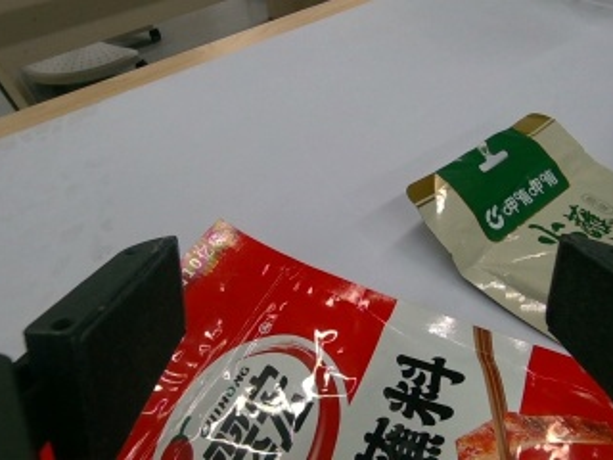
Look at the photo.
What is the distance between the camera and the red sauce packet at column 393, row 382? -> Its depth is about 163 millimetres.
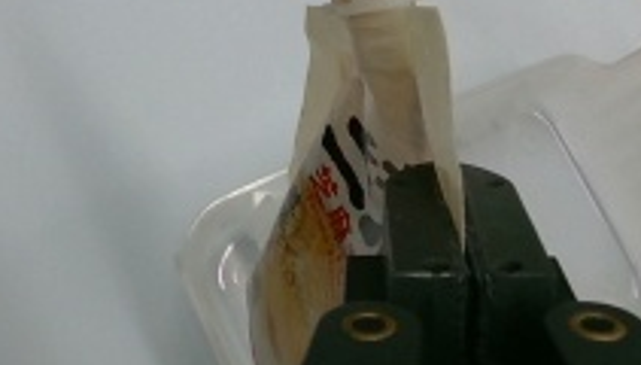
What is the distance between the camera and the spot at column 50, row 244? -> Its depth is about 302 millimetres.
